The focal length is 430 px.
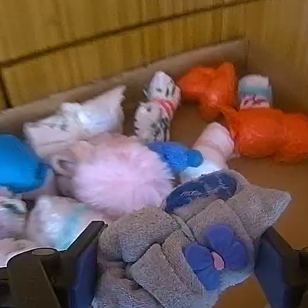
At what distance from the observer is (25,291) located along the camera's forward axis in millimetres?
84

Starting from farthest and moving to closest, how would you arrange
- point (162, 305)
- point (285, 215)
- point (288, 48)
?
point (288, 48), point (285, 215), point (162, 305)

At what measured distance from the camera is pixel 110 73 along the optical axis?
1.136ft

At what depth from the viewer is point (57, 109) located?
33.5 centimetres

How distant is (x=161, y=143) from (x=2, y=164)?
0.113 m

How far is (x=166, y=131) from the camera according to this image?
1.095 ft

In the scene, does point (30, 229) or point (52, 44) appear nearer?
point (30, 229)

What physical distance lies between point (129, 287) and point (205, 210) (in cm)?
3.2

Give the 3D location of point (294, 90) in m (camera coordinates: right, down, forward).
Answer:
(0.118, -0.053, 0.343)

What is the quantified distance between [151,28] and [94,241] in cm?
24.6

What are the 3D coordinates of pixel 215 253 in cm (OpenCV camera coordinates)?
(1.8, 2.9, 12.2)

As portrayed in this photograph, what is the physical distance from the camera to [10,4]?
0.266 meters

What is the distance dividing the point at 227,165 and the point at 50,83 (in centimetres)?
15.3

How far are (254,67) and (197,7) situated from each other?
8.3cm

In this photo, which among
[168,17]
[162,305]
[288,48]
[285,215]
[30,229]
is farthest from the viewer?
[288,48]

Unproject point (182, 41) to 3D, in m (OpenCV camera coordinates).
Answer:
(0.023, -0.097, 0.357)

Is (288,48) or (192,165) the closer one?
(192,165)

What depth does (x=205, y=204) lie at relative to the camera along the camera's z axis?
130 mm

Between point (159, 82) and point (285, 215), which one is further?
point (159, 82)

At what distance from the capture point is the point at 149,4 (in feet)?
1.035

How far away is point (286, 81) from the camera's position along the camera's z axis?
1.147ft

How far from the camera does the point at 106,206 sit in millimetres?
260

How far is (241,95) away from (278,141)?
0.197 ft
